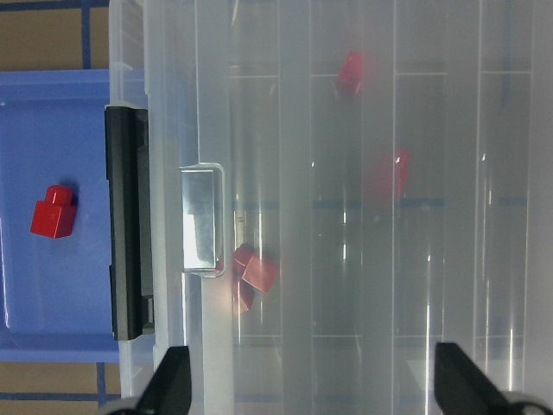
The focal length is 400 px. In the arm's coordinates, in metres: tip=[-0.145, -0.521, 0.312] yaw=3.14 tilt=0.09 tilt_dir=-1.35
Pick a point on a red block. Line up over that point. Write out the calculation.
Red block: pixel (54, 212)
Where the gripper would land: (297, 252)
Gap right in the picture ~ -0.269 m
Gap up in the picture ~ 0.053 m
Picture right, in the arm's axes = (cos(yaw), sin(yaw)) = (cos(3.14), sin(3.14)) = (-1.000, 0.002)
Picture up, in the arm's axes = (-sin(yaw), cos(yaw)) = (-0.002, -1.000)
Move = gap right * picture right + gap up * picture up = -0.269 * (-1.000, 0.002) + 0.053 * (-0.002, -1.000) = (0.269, -0.054) m
New position = tip + move = (-0.145, -0.521) + (0.269, -0.054) = (0.124, -0.575) m
Distance to move = sqrt(0.269**2 + (-0.054)**2) = 0.274 m
Lined up to begin with (within 0.02 m)? 0.274 >= 0.02, so no
